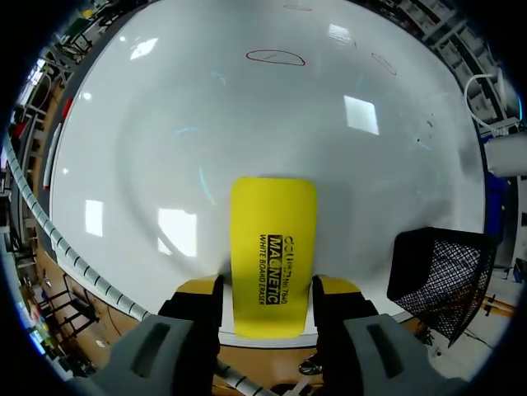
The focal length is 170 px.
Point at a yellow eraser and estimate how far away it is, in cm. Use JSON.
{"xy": [273, 210], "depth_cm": 9.6}
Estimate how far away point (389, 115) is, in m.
0.132
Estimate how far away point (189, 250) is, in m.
0.118
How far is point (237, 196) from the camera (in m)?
0.097
